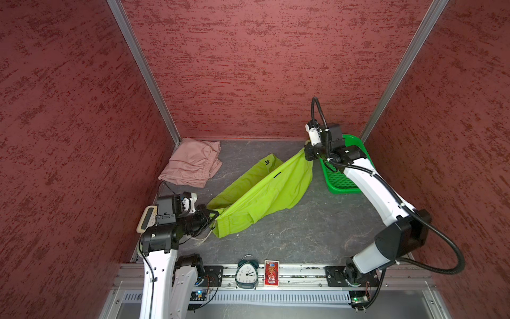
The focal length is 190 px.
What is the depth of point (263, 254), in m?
0.809
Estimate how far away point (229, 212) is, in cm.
70.5
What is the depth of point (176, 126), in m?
1.194
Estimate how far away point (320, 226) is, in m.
0.889
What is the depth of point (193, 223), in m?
0.598
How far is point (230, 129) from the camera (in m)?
1.206
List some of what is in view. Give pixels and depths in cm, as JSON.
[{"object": "pink shorts", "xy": [194, 161], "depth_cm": 108.6}]
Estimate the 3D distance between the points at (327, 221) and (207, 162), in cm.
69.4
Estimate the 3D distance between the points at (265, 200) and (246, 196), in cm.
11.8
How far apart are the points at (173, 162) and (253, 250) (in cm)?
64.7
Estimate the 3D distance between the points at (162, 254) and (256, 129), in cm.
89.1
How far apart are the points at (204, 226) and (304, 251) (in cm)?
45.3
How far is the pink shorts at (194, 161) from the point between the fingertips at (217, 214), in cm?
46.2
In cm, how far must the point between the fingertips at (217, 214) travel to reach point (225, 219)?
8.0
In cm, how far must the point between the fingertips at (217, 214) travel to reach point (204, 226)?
10.2
